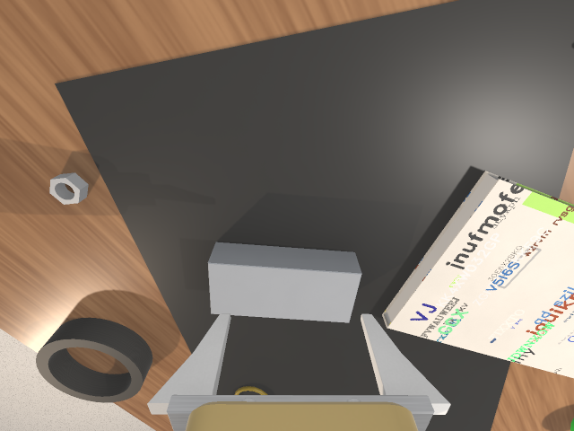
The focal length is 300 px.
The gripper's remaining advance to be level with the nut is 9.3 cm.
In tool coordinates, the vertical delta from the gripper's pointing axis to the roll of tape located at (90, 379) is 19.0 cm down.
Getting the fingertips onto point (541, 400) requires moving 28.6 cm to the right, 23.6 cm down and 8.6 cm forward.
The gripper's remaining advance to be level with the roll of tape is 8.4 cm.
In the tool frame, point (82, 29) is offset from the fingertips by 12.0 cm to the left, 12.2 cm up and 9.8 cm forward.
